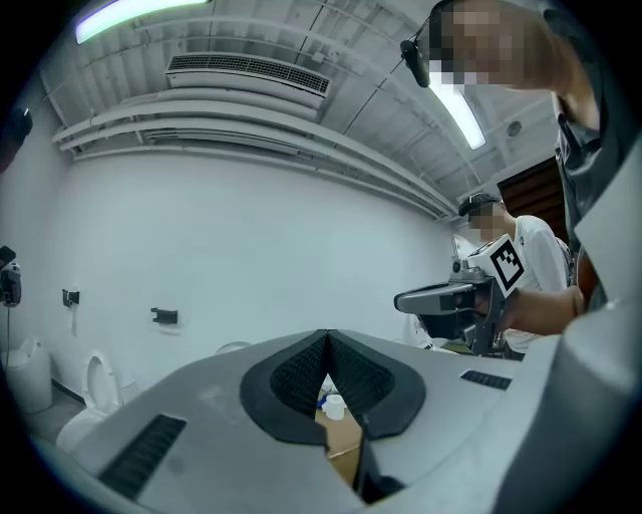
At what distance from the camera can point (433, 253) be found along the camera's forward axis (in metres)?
2.24

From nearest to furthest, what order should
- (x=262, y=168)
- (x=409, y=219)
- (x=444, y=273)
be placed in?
1. (x=262, y=168)
2. (x=409, y=219)
3. (x=444, y=273)

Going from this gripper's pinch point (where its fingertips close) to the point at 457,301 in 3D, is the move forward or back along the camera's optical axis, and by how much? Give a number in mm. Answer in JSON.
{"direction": "forward", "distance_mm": 46}

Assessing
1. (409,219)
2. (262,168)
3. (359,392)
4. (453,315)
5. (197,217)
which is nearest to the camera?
(359,392)

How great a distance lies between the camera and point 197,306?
2.713 feet

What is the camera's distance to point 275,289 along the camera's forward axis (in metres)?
1.08

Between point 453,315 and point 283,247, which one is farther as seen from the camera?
point 283,247

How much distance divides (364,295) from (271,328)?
0.89 m

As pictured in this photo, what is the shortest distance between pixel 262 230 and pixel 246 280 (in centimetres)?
40.6

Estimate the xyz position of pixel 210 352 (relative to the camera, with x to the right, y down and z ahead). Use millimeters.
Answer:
(-771, 654, 791)

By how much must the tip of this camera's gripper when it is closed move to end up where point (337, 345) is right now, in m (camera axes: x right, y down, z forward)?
(0.001, 0.003, -0.021)

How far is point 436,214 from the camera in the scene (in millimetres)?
2380

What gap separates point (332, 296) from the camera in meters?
1.27

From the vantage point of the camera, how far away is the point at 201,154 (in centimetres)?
100.0

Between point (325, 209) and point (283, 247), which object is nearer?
point (283, 247)

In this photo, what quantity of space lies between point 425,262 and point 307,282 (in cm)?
189.5

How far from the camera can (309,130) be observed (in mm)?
991

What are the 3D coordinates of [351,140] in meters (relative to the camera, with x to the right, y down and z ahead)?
(0.249, -1.024, 1.115)

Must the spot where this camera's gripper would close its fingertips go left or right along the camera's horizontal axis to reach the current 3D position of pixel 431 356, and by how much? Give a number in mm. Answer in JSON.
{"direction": "right", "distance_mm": 42}

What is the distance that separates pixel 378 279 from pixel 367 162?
127.5 cm

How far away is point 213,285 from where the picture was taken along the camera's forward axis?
2.968 feet

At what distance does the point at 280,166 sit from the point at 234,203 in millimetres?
599

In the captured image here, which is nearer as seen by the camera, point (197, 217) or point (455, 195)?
point (197, 217)

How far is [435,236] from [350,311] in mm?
2324

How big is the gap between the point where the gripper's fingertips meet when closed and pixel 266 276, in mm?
1061

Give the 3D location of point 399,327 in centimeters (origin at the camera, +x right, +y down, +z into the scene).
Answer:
(88.5, 81.4, 154.7)

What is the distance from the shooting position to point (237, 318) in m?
0.93
